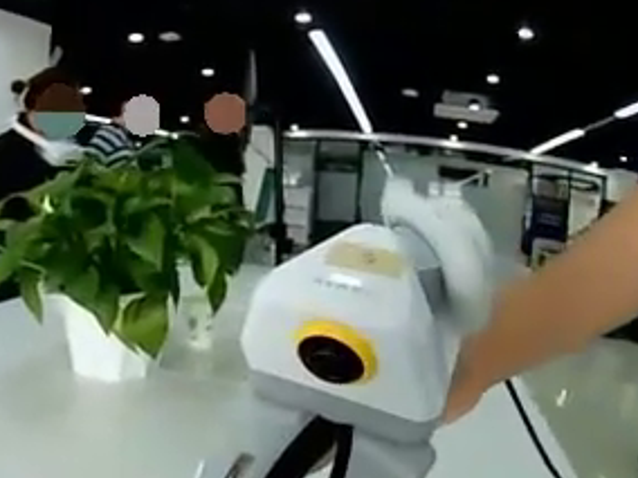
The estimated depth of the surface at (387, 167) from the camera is 5.825 m.
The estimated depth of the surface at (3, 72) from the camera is 2.712 m.
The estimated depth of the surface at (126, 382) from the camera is 0.584 m.
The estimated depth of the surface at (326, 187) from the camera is 5.900 m.
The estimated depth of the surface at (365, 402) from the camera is 0.156 m.
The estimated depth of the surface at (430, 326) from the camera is 0.145 m.
